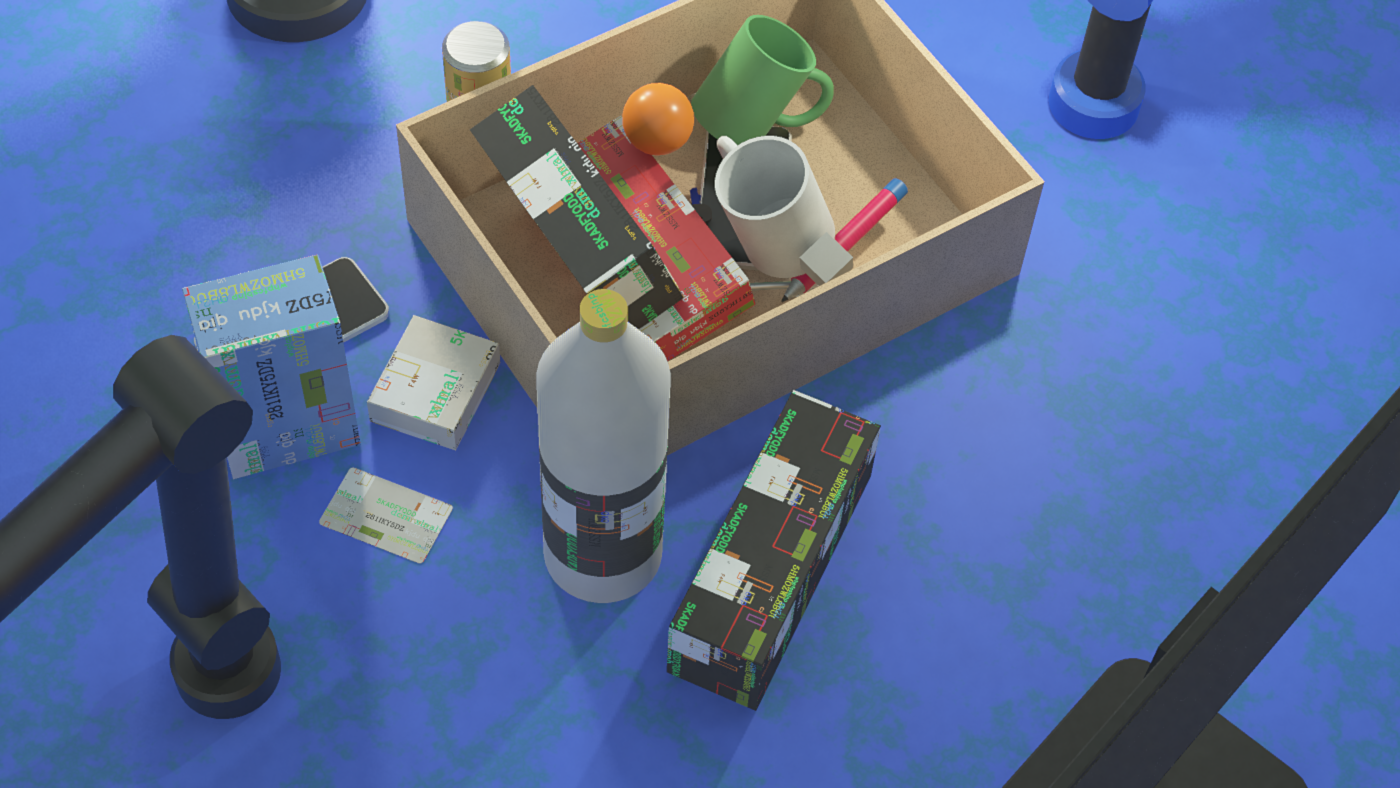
I wonder if the mug near (759, 82) is further away from the camera than the bottle near (603, 453). -> Yep.
I wonder if the surface at (101, 679) is further away from the camera than the surface at (1290, 239). -> Nope.
I wonder if the surface at (506, 240) is further away from the camera than the surface at (766, 660). -> Yep.
depth of the surface at (425, 609)
Give it in metres. -> 1.63 metres.
Can you tell how far the cube near (826, 260) is from the camera in metres? -> 1.72 metres.
Guess how far the surface at (459, 679) is from the lens. Give it in metres. -> 1.60 metres.
What's the camera's distance to the surface at (704, 305) in metres? -> 1.72 metres.
